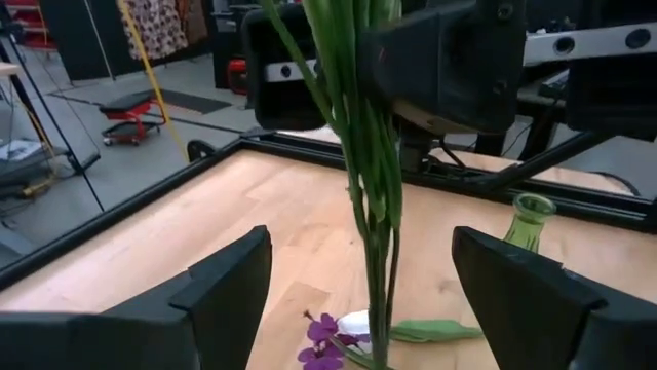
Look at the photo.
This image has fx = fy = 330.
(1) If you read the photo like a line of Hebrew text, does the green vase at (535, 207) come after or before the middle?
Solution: before
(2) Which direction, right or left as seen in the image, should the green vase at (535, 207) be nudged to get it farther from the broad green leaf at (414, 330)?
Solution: right
